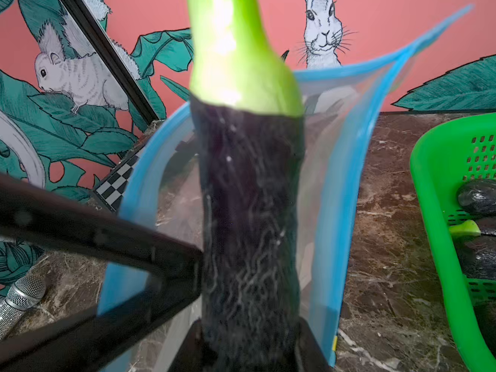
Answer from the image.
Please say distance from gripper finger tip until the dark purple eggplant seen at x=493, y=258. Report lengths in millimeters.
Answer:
273 mm
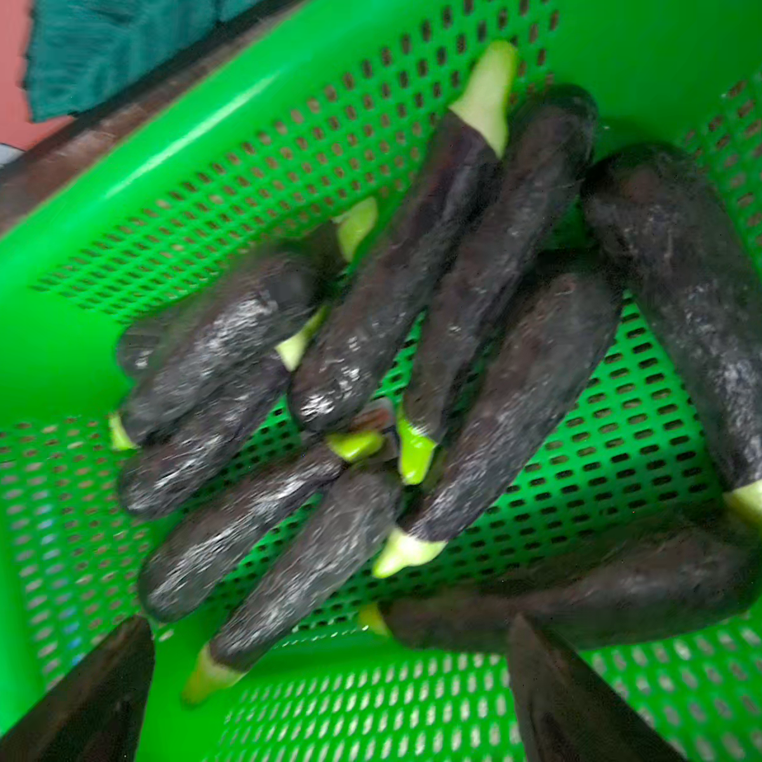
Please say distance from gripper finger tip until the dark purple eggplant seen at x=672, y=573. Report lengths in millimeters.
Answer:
139 mm
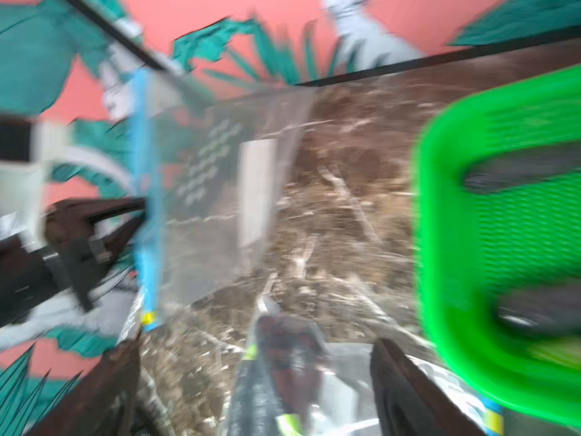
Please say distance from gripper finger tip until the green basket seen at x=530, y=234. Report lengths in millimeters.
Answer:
361 mm
